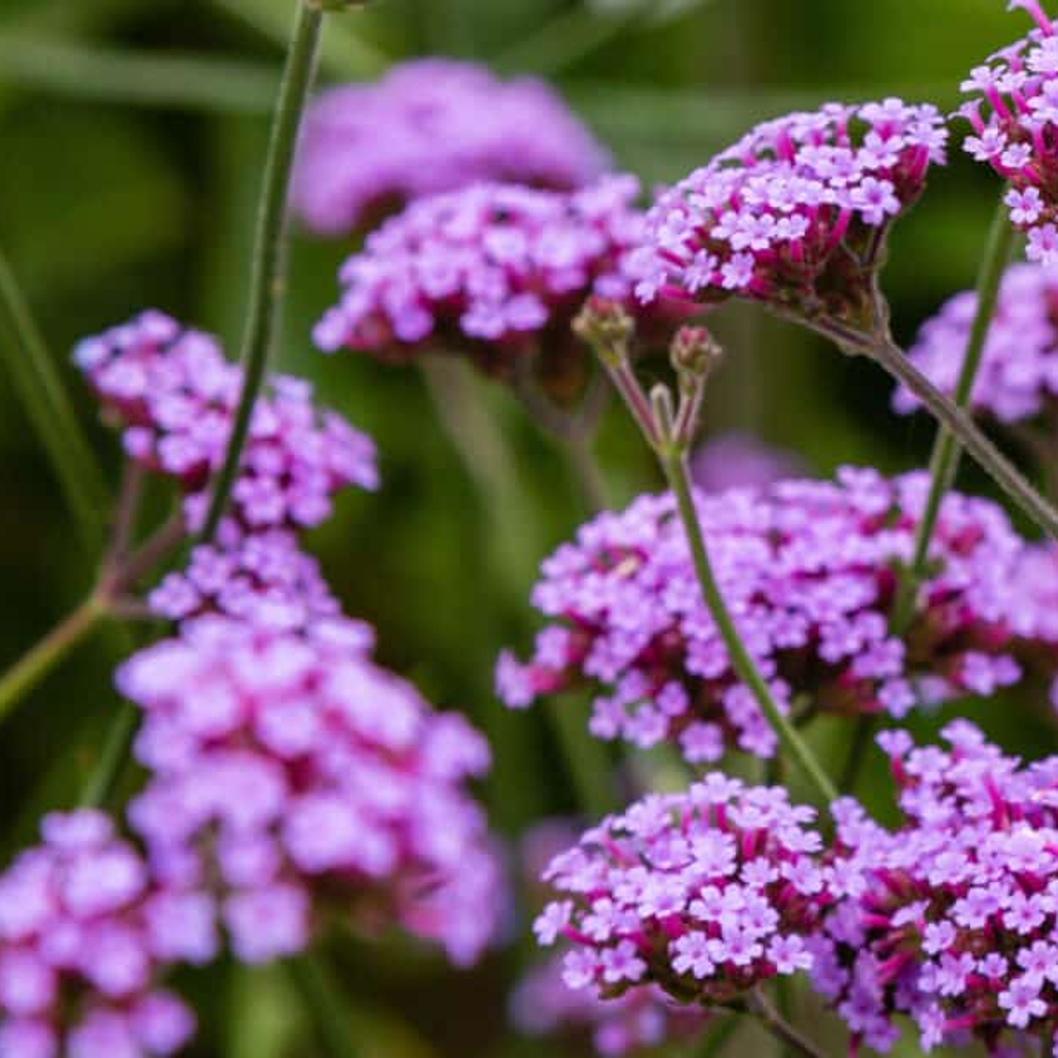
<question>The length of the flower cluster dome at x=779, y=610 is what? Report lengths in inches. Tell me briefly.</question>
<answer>I'd say 2.1 inches.</answer>
